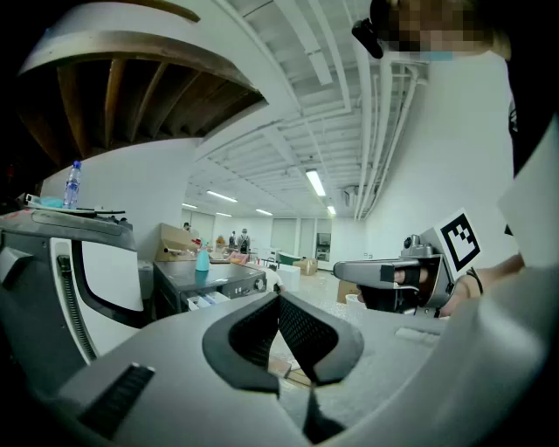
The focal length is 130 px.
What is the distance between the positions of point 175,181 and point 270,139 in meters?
1.454

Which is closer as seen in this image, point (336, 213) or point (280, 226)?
point (336, 213)

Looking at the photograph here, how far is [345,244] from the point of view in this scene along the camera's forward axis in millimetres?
4914

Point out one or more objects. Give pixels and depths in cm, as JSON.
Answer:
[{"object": "washing machine", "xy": [219, 281], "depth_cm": 59.5}]

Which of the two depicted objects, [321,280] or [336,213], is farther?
[336,213]

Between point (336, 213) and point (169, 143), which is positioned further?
point (336, 213)

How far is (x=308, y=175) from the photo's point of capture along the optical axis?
7.454 feet

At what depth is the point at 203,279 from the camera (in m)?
0.583

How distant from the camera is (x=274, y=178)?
338.6 centimetres

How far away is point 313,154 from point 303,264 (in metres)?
3.903

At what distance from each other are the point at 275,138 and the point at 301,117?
603 millimetres

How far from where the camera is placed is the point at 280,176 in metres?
3.236

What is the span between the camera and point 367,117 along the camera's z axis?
885 mm

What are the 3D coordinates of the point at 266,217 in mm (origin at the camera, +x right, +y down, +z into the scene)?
(-518, -248, 5853)

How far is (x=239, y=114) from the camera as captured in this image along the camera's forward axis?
1.308 metres

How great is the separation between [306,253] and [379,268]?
18.319 ft

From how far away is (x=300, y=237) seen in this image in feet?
18.340

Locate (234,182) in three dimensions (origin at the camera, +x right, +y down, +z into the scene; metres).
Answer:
(-1.309, -1.211, 3.734)
